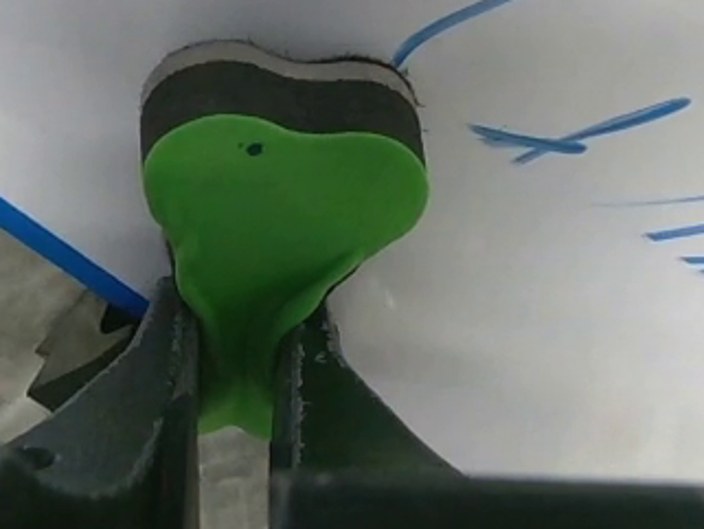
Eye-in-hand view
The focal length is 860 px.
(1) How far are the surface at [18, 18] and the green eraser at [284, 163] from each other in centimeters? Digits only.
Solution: 5.4
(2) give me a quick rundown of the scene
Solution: A dark gripper has its two fingers on either side of the narrow end of a green eraser with a dark and light layered pad. Behind it is a white surface with several blue strokes on it. Some grey floor or background shows at the lower left.
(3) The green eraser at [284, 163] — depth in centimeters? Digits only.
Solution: 10.6
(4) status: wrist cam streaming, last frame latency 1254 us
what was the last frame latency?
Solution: 1254 us
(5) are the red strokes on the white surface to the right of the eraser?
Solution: There are strokes to the right of it, but they're blue, not red.
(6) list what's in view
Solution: Green-handled eraser, dark gripper fingers, white surface with blue marks
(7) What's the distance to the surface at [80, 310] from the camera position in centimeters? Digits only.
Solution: 17.7
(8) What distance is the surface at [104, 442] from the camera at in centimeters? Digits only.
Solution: 8.1
